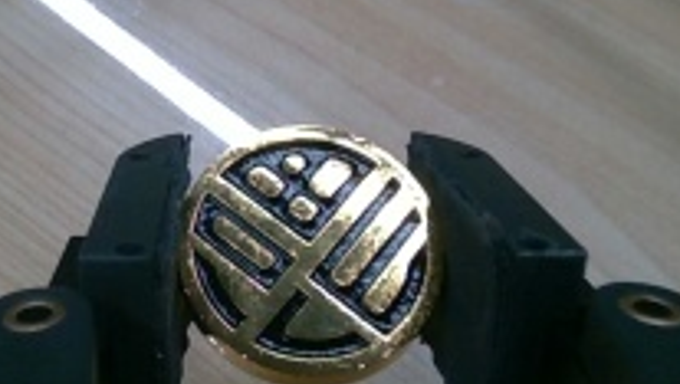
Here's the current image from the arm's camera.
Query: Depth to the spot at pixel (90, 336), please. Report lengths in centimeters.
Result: That's 6.2 centimeters.
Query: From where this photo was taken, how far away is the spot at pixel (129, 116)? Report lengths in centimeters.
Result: Somewhere near 16.2 centimeters.
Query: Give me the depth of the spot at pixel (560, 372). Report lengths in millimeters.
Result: Maybe 76 millimeters.
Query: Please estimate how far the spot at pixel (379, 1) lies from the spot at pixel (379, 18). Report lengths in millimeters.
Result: About 6 millimeters apart.
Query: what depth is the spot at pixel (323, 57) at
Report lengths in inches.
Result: It's roughly 6.9 inches from the lens.
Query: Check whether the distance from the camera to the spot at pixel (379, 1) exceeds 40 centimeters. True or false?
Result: False
